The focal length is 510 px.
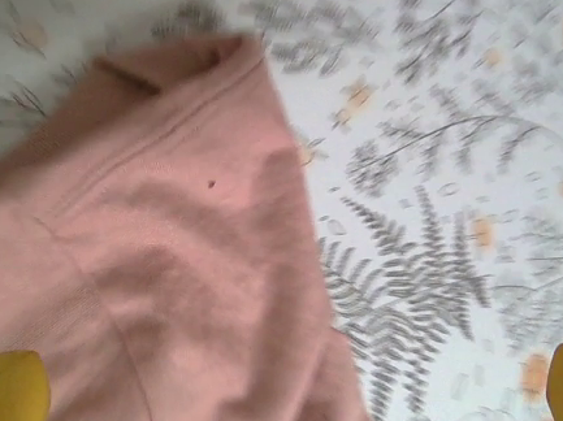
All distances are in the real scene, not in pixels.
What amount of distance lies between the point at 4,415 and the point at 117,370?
0.257 ft

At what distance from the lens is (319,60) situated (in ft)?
0.71

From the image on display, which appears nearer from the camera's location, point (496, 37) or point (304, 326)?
point (304, 326)

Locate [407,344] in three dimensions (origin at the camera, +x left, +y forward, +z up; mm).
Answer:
(-55, 225, -59)

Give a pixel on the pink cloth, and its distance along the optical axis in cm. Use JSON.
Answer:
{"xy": [167, 261], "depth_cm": 16.6}

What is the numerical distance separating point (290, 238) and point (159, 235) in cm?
4.7

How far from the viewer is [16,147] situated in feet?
0.51

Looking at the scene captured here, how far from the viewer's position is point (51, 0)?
0.17 metres

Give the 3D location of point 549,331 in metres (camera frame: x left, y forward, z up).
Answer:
(-0.143, 0.271, -0.065)

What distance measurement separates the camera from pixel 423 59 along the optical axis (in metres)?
0.24

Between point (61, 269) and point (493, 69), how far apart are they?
0.771 ft

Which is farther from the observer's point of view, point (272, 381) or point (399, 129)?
point (399, 129)

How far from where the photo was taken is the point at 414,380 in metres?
0.23

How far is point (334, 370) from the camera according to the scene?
0.19 metres

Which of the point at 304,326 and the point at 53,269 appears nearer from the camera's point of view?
the point at 53,269

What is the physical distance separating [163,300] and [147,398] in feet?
0.10

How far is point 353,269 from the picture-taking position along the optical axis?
0.21 metres

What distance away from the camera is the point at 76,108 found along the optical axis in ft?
0.54
